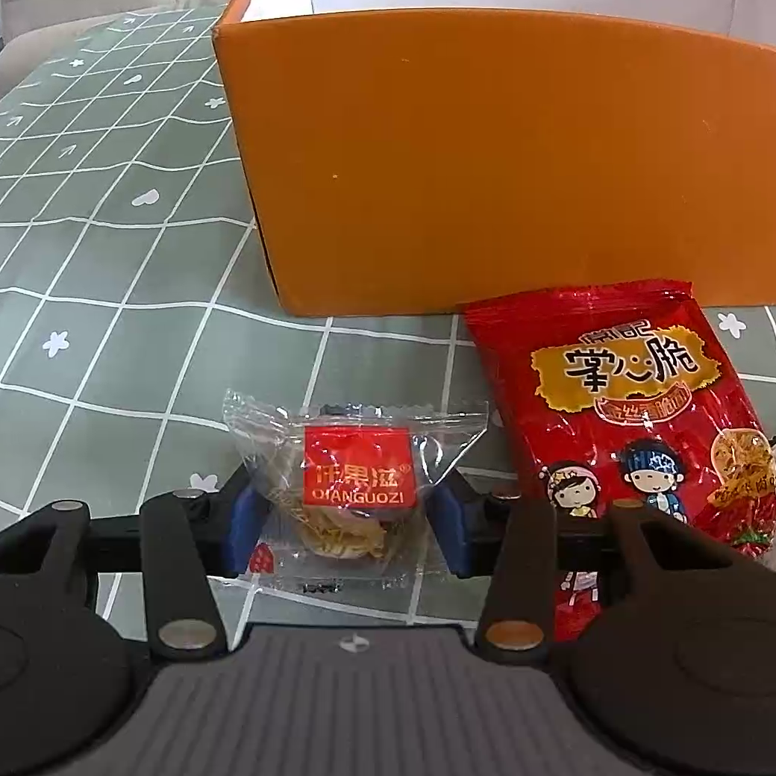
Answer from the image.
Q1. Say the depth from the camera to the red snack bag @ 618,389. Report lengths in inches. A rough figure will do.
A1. 6 inches

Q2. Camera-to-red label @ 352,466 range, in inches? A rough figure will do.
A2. 5 inches

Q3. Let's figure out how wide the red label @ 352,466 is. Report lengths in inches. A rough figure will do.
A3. 1 inch

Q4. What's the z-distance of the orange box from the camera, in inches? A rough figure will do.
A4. 5 inches

